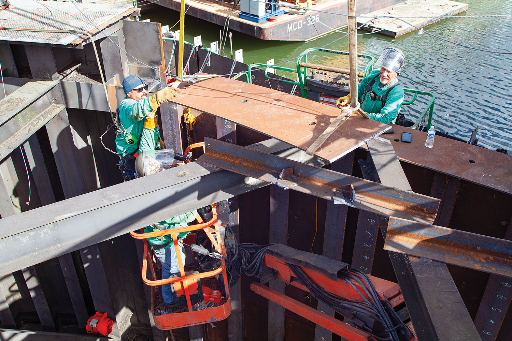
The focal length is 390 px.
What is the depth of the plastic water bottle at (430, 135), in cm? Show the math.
Edges: (432, 125), (428, 148)
Actual size ≈ 28.3 cm
Size in the image = √((432 − 428)² + (148 − 125)²) = 23 px
Distance from the camera = focal length × actual size ÷ size in the image = 390 × 28.3 ÷ 23 = 479.9 cm
